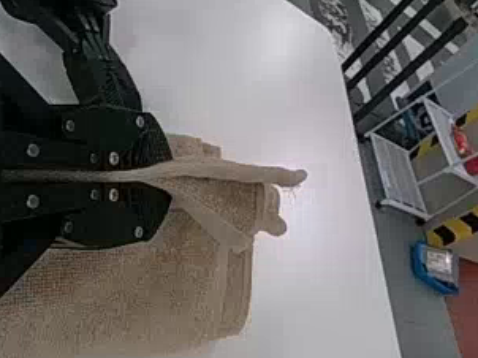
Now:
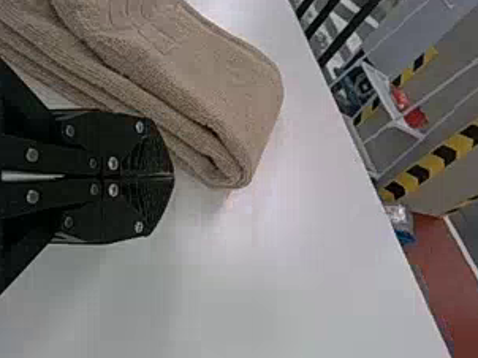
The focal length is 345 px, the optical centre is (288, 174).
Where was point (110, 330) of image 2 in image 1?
out of view
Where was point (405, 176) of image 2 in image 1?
[458, 223]
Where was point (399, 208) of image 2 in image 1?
[446, 256]
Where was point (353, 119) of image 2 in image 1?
[410, 152]
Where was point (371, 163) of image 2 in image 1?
[422, 203]
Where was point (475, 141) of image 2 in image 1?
out of view
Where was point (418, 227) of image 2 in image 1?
[465, 276]
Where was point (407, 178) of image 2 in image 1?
[459, 224]
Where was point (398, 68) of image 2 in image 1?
[464, 108]
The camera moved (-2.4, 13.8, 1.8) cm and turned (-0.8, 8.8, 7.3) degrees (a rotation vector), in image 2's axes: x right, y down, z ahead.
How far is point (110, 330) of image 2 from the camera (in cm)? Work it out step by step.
In image 1: out of view, so can't triangulate
Depth by eye: about 17.3 cm
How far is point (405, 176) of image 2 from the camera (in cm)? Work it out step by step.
In image 1: (458, 223)
Lens distortion: small
With the camera's turn undone = (458, 223) rotated by (0.8, -8.8, -7.3) degrees = (400, 198)
Shift in y = 198 - 176 = 22 px
Pixels from centre = 198 - 174 = 24 px
Depth = (focal length * move down - pixels from centre * move ahead) / shift = (345 * 13.8 - 24 * 1.8) / 22 = (4761 - 43.2) / 22 = 4717.8 / 22 = 214.4 cm
